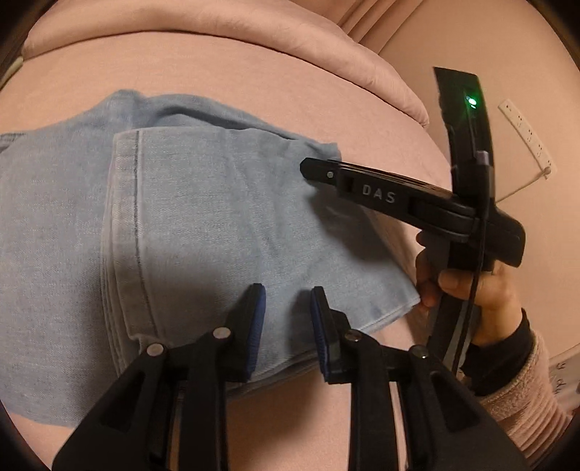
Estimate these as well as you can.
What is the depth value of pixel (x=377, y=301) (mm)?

143 mm.

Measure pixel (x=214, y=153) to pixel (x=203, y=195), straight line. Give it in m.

0.035 m.

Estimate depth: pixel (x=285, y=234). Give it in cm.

14.0 cm.

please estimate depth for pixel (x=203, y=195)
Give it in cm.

12.3 cm.

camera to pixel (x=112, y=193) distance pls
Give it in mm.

96 mm.

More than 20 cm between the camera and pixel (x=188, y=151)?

Nope.

